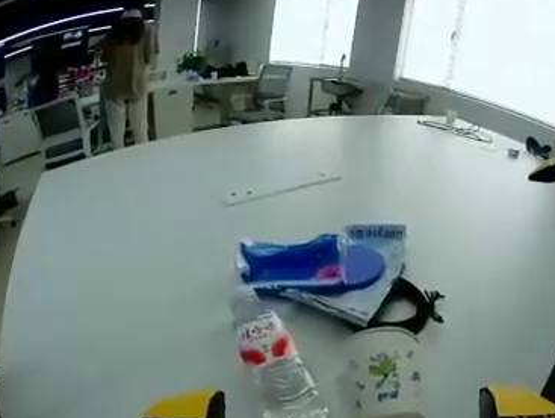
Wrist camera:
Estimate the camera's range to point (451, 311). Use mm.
Approx. 350 millimeters.
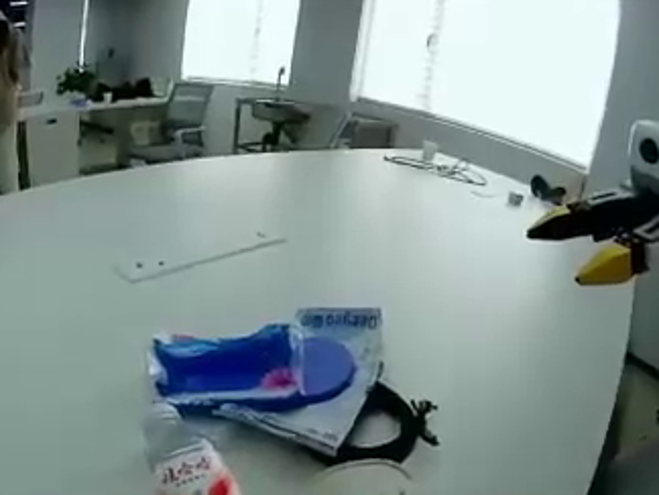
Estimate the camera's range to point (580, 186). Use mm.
Approx. 1641 millimeters.
